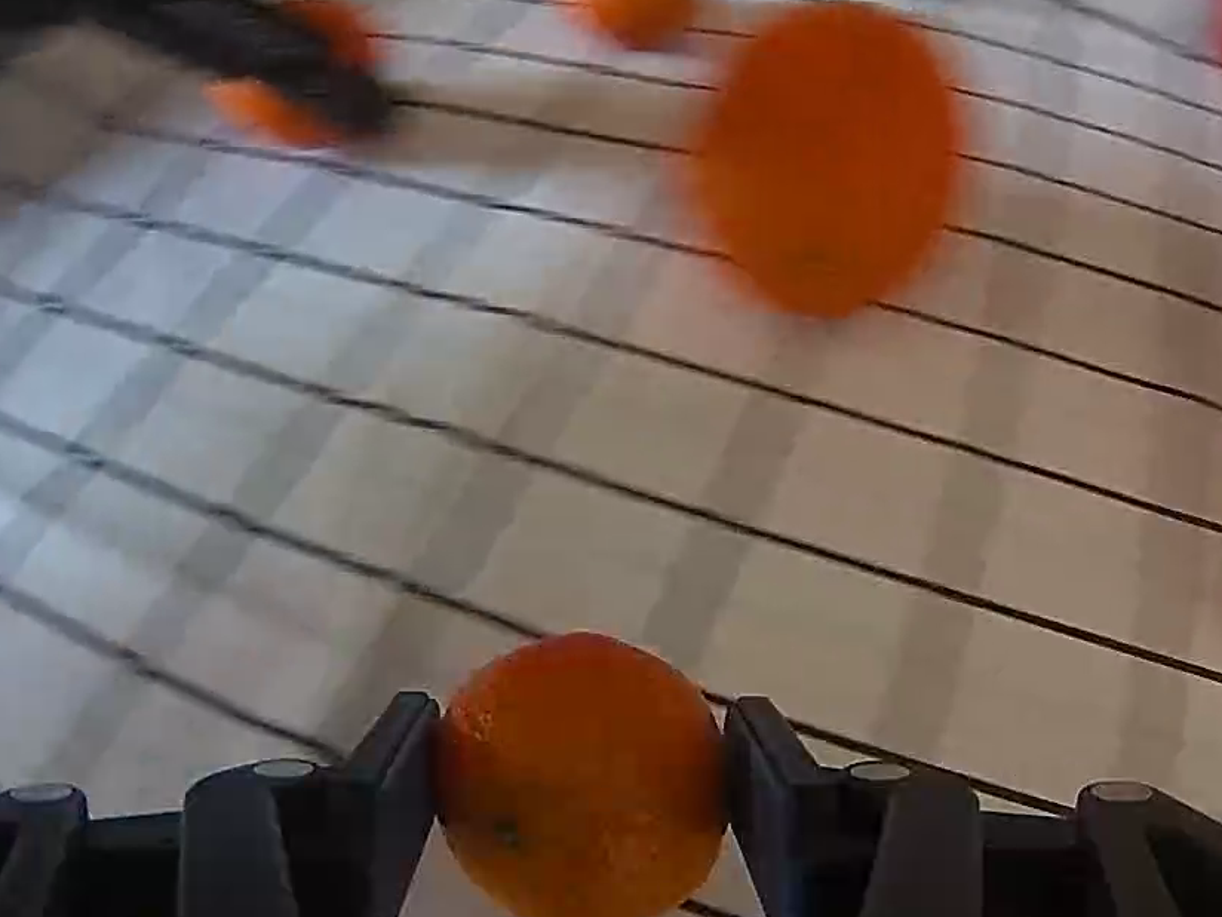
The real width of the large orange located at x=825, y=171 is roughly 2.3 inches.
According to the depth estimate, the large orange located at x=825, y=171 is 8.7 inches from the camera.
